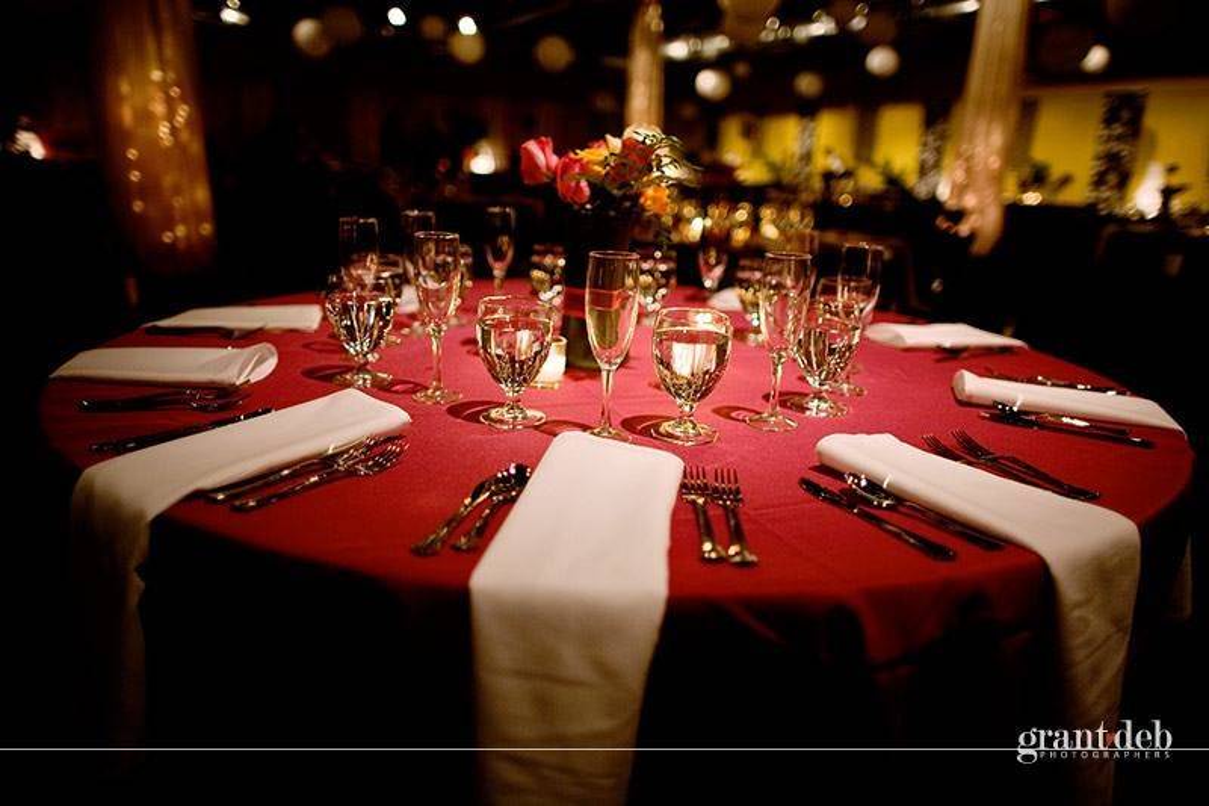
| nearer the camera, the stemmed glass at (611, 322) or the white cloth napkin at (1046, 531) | The white cloth napkin |
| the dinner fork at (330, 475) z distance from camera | 87 cm |
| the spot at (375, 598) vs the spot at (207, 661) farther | The spot at (207, 661) |
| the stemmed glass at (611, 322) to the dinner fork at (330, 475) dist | 36 cm |
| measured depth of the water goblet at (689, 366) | 98 cm |
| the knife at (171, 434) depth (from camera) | 94 cm |
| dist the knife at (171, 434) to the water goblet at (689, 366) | 57 cm |
